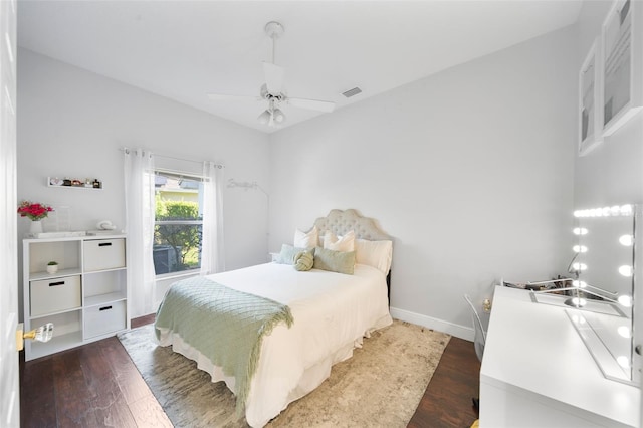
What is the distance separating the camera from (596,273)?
121 centimetres

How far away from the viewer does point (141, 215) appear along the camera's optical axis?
10.3 ft

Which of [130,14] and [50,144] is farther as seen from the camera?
[50,144]

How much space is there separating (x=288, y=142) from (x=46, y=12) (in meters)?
2.98

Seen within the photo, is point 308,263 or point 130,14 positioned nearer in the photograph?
point 130,14

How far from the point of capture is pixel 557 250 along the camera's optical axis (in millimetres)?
2201

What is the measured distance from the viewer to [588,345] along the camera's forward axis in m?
1.02

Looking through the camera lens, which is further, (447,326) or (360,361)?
(447,326)

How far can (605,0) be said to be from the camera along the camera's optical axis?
4.80 feet

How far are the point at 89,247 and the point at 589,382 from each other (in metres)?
3.73

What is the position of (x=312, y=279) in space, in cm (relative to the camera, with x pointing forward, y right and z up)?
(257, -9, -68)

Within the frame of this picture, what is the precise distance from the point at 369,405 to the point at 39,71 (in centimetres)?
429

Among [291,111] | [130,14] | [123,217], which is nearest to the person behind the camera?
[130,14]

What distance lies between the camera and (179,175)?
3.60 metres

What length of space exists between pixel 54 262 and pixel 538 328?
3947mm

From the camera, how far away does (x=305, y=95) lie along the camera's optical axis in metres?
3.29

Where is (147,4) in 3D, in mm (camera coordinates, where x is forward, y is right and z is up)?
(1918, -1350, 1622)

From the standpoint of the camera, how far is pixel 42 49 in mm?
2438

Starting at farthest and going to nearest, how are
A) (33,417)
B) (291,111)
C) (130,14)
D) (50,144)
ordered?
(291,111), (50,144), (130,14), (33,417)

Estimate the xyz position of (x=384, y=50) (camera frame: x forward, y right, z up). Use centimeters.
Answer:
(245, 62, 161)

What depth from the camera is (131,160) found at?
10.1 ft

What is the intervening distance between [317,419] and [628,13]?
8.83ft

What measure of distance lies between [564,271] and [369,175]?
219 centimetres
